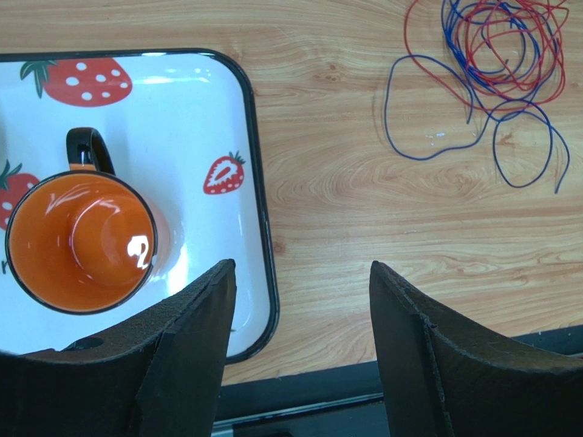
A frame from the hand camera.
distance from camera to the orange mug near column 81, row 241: 31.6 cm
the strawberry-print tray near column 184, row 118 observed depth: 34.2 cm
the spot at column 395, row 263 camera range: 37.5 cm
